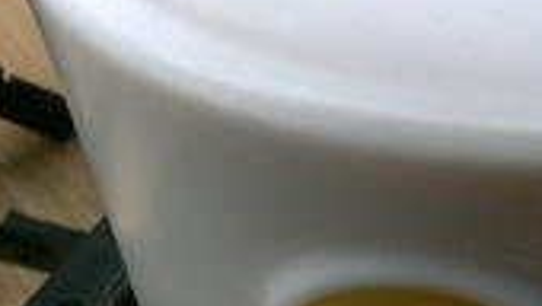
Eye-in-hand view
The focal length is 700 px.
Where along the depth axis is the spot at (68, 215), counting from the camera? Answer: About 32.4 cm.
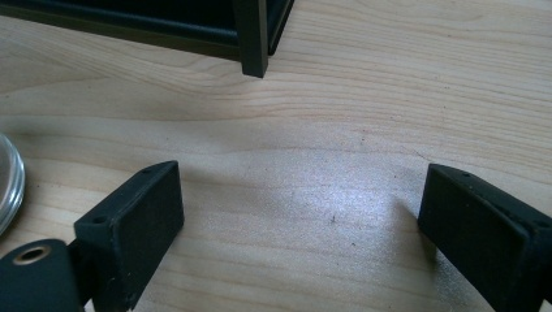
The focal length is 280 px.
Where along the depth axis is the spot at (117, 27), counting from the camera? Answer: About 16.9 cm.
